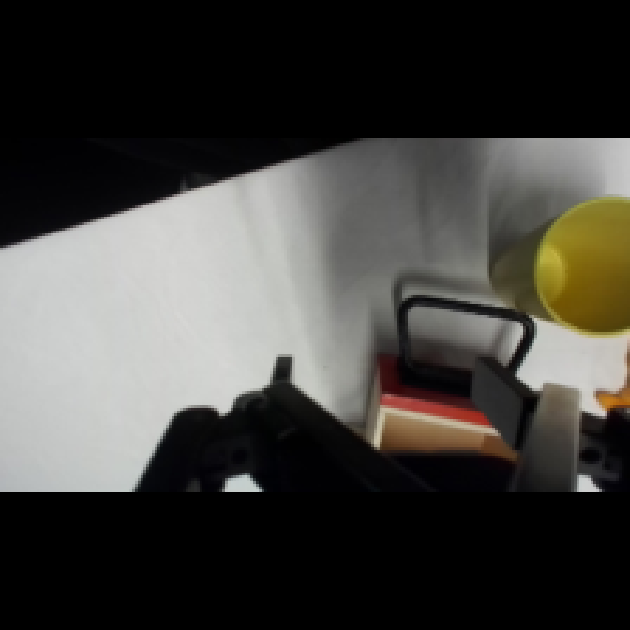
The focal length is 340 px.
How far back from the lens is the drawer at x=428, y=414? approximately 0.254 metres
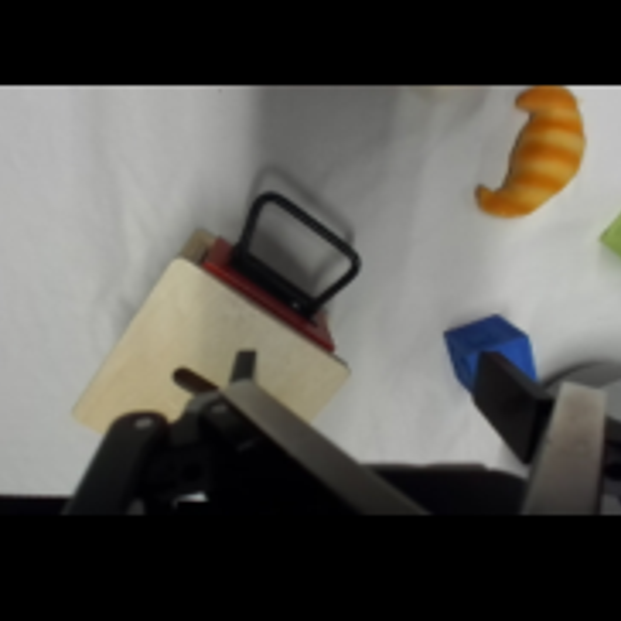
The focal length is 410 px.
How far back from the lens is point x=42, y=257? approximately 0.367 metres
